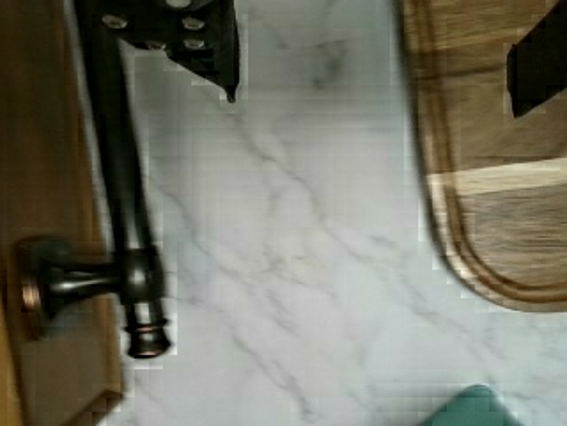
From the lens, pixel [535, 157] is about 33 cm away.
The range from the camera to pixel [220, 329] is 36 cm.
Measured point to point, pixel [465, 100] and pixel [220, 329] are 21 cm apart.
